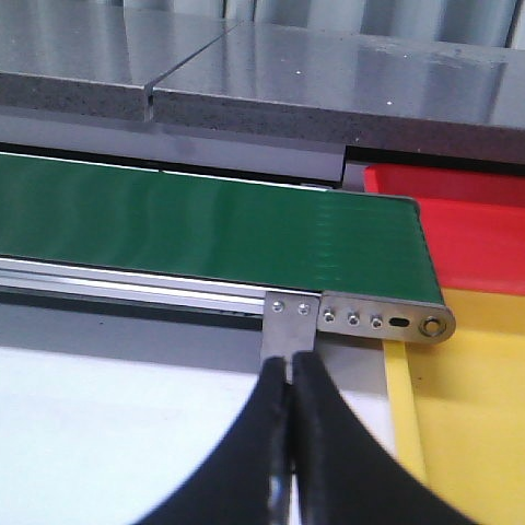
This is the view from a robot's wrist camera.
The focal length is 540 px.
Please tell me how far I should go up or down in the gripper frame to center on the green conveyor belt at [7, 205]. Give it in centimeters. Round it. You'd move 3 centimeters down.
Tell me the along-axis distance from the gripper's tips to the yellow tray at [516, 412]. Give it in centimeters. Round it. That'd be 19 centimeters.
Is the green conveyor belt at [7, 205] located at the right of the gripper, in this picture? nope
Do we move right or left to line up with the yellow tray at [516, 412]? Right, that's it.
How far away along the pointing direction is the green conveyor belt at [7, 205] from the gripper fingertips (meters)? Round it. About 0.27 meters along the axis.
